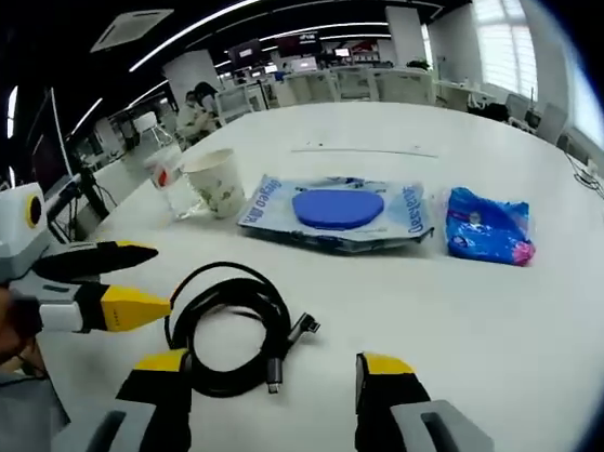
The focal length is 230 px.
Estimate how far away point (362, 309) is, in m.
0.169
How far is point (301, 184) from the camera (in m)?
0.304
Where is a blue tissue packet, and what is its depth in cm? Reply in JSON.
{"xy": [268, 217], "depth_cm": 26.9}
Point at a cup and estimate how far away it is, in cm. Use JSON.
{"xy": [213, 176], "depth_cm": 26.0}
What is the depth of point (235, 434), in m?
0.121
